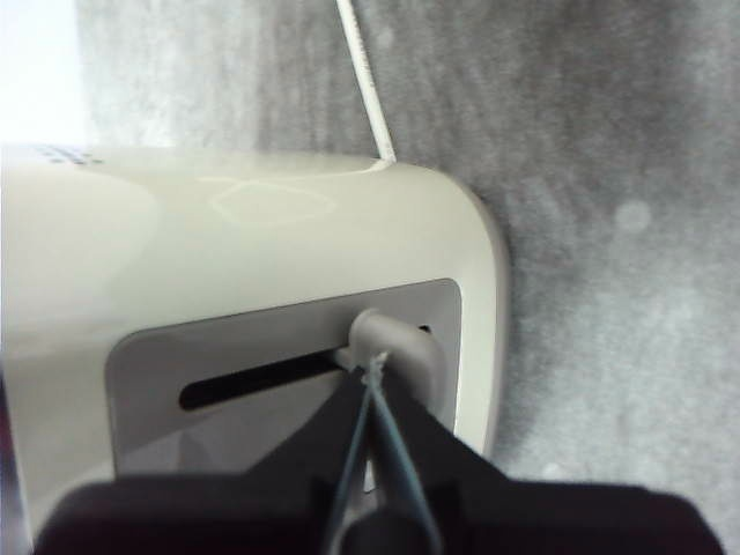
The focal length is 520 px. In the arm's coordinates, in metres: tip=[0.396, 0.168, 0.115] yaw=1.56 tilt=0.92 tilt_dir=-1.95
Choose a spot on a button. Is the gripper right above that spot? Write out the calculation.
Button: at (392, 341)
Where the gripper would land: (438, 387)
Offset right in the picture ≈ -0.009 m
Offset up in the picture ≈ 0.012 m
Picture right, in the arm's axes = (cos(yaw), sin(yaw)) = (cos(1.56), sin(1.56)) = (0.011, 1.000)
Picture up, in the arm's axes = (-sin(yaw), cos(yaw)) = (-1.000, 0.011)
Move = offset right × picture right + offset up × picture up = -0.009 × (0.011, 1.000) + 0.012 × (-1.000, 0.011) = (-0.012, -0.009) m
Target = tip + move = (0.396, 0.168) + (-0.012, -0.009) = (0.384, 0.159) m
Distance to move = √((-0.012)² + (-0.009)²) = 0.015 m
Lined up (within 0.02 m)? 0.015 < 0.02, so yes
